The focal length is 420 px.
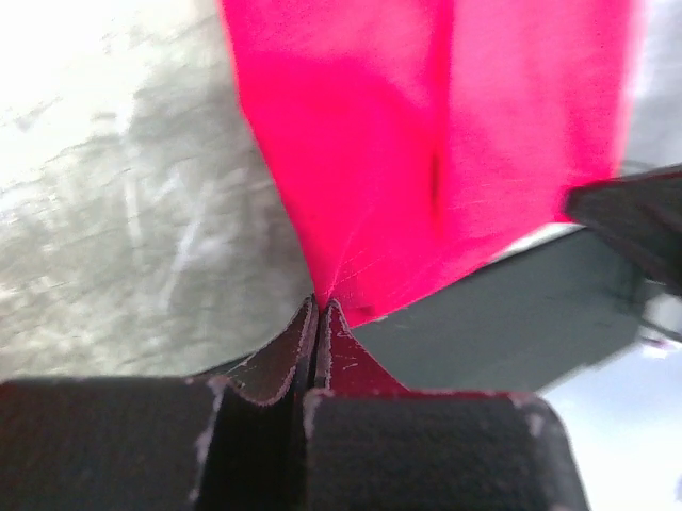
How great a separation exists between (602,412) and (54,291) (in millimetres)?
419

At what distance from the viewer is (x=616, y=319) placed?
1.003ft

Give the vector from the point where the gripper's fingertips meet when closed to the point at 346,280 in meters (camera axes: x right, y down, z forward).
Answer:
(0.009, -0.008, 0.028)

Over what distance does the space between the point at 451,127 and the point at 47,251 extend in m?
0.150

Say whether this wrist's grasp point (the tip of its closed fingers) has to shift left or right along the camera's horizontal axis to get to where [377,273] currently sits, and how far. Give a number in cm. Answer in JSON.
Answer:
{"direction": "right", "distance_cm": 2.3}

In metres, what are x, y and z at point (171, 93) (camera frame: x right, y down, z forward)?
(-0.051, -0.050, 0.125)

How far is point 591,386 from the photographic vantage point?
1.098 ft

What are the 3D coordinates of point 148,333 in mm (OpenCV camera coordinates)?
(-68, 27, 149)

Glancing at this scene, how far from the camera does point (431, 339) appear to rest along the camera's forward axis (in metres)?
0.217

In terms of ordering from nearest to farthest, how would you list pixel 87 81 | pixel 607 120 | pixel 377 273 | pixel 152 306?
pixel 87 81 → pixel 152 306 → pixel 377 273 → pixel 607 120

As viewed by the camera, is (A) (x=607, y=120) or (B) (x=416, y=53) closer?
(B) (x=416, y=53)

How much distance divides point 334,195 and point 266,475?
0.112 meters

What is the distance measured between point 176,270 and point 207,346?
34 millimetres

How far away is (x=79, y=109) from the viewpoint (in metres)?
0.116

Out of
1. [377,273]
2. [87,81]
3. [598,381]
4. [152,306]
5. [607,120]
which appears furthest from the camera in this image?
[598,381]

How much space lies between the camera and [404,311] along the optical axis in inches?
7.93

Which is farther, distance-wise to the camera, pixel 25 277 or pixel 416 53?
pixel 416 53

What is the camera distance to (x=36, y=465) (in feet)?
0.098

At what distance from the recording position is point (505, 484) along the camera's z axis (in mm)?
29

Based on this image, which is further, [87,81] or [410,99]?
[410,99]

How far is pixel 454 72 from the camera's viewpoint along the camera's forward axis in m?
0.164

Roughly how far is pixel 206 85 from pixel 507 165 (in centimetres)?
13.3

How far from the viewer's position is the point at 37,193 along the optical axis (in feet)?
0.389

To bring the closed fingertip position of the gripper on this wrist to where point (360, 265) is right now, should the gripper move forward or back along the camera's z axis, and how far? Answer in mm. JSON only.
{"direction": "forward", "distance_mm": 29}

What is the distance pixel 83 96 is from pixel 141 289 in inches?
2.44

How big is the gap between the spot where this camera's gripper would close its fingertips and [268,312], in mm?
30

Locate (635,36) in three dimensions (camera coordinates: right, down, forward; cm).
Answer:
(15.1, -11.3, 21.1)
